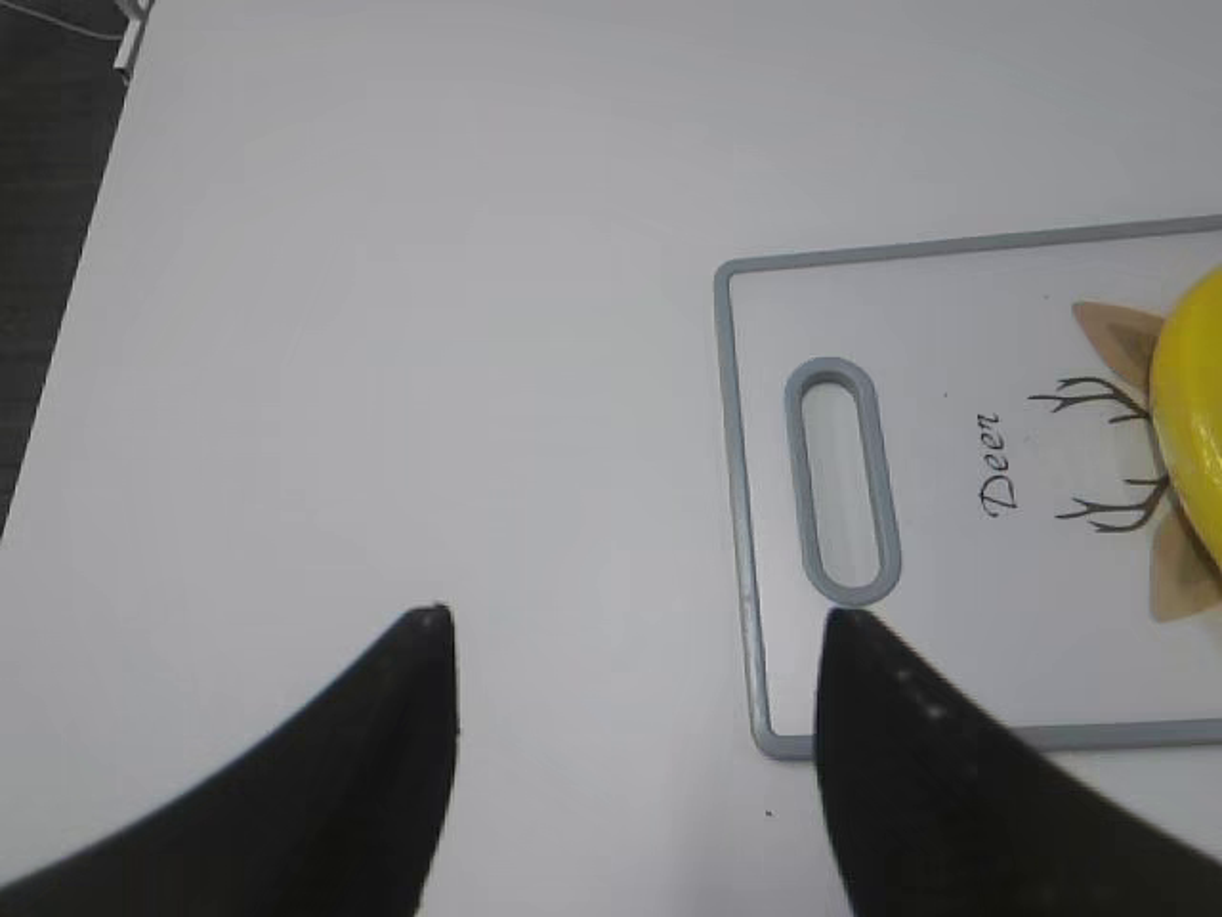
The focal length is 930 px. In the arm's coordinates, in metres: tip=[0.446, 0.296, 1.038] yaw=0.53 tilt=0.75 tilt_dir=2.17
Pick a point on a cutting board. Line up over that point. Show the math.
Cutting board: pixel (1024, 600)
Spot straight below the gripper: (663, 772)
Offset right in the picture: about 0.147 m
Offset up in the picture: about 0.067 m
Picture right, in the arm's axes = (cos(yaw), sin(yaw)) = (cos(0.53), sin(0.53)) = (0.863, 0.506)
Picture up, in the arm's axes = (-sin(yaw), cos(yaw)) = (-0.506, 0.863)
Move = offset right * picture right + offset up * picture up = 0.147 * (0.863, 0.506) + 0.067 * (-0.506, 0.863) = (0.093, 0.132) m
Target = tip + move = (0.446, 0.296) + (0.093, 0.132) = (0.539, 0.428) m
Length of the move = sqrt(0.093^2 + 0.132^2) = 0.161 m
Already lined up (within 0.02 m)? 0.161 >= 0.02, so no
